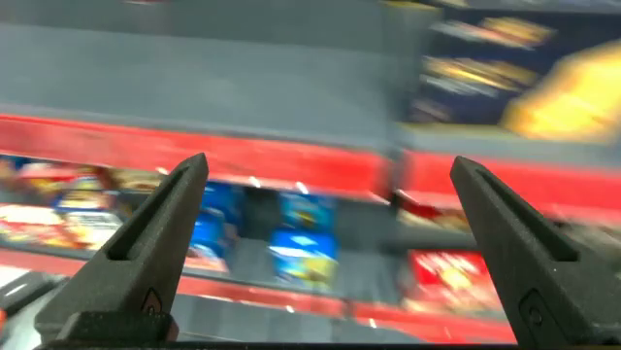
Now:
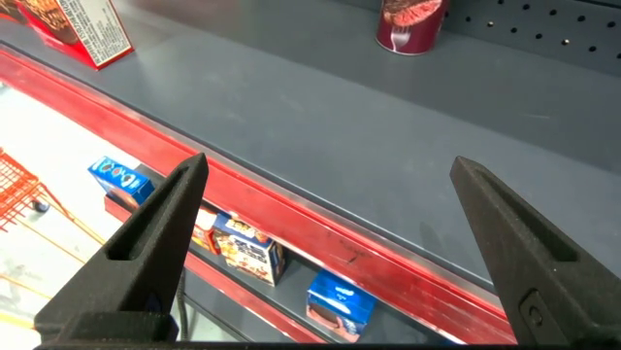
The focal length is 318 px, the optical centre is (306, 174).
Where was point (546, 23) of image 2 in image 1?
out of view
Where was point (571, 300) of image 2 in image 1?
on the gripper
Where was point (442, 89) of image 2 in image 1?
[185, 27]
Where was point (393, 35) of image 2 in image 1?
out of view
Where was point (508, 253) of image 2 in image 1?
on the gripper
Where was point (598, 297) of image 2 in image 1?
on the gripper
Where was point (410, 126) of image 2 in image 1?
[150, 58]
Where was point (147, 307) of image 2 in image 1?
on the gripper
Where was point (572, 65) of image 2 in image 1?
out of view
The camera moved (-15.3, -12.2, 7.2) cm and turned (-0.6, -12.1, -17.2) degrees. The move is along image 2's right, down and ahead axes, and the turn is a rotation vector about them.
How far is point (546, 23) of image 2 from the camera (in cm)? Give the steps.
Match in image 1: out of view, so can't triangulate
Depth by eye ≈ 36.1 cm
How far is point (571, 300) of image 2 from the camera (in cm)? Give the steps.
Match in image 1: it moves with the camera, so can't triangulate
Depth by eye ≈ 6.6 cm
